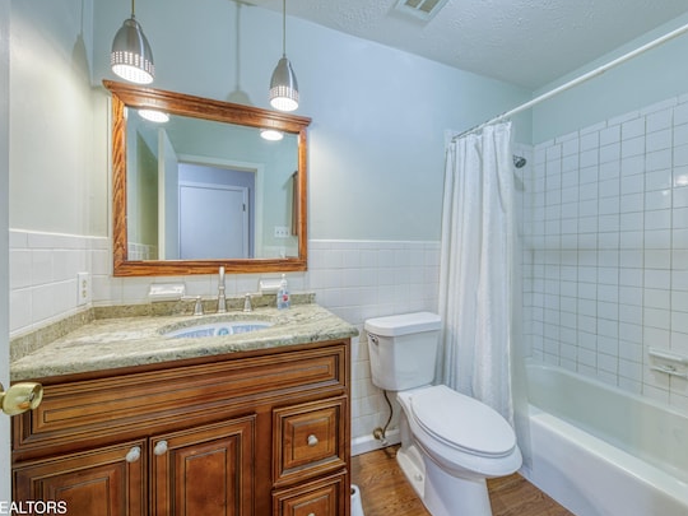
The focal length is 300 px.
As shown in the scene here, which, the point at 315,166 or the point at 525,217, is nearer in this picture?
the point at 315,166

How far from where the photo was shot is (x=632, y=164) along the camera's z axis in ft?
5.35

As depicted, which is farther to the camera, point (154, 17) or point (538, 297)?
point (538, 297)

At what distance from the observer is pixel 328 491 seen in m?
1.07

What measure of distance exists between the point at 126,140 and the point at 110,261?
20.6 inches

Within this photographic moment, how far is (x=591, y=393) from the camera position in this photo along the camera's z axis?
176 cm

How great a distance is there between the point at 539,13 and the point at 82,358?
92.6 inches

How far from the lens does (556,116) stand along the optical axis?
2.04 metres

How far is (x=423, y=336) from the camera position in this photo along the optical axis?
5.16ft

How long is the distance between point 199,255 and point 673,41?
8.72ft

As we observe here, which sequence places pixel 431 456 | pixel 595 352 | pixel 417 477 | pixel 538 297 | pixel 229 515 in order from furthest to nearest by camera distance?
pixel 538 297, pixel 595 352, pixel 417 477, pixel 431 456, pixel 229 515

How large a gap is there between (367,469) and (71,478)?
1264mm

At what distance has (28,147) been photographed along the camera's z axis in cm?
95

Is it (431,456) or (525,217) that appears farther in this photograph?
(525,217)

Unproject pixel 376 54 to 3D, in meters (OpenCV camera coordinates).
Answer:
(0.19, -1.17, 1.73)

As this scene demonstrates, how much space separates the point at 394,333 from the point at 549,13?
1.80 m

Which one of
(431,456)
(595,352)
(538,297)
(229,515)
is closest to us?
(229,515)

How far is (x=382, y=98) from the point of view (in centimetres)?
175

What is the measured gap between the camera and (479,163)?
164cm

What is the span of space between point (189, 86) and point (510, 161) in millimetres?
1592

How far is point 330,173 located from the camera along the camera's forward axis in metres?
1.64

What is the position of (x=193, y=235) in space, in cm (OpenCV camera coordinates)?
(-69, -10, 143)

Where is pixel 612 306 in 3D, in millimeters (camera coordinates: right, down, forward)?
(1621, 293, 1713)
